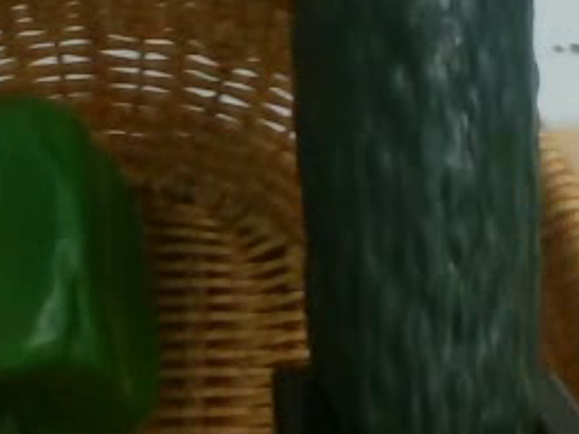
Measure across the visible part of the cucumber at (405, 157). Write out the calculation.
True span ≈ 2.7 cm
Edges: (298, 159), (537, 155)
Apparent span = √((537 − 298)² + (159 − 155)²) = 239 px
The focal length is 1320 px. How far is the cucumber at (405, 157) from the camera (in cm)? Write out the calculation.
Distance = focal length × true span / apparent span = 1320 × 2.7 / 239 = 14.9 cm
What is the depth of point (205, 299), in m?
0.34
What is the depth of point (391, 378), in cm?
14.7
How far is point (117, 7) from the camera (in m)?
0.33
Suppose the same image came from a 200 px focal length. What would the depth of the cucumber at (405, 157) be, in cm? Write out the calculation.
Distance = focal length × true span / apparent span = 200 × 2.7 / 239 = 2.3 cm
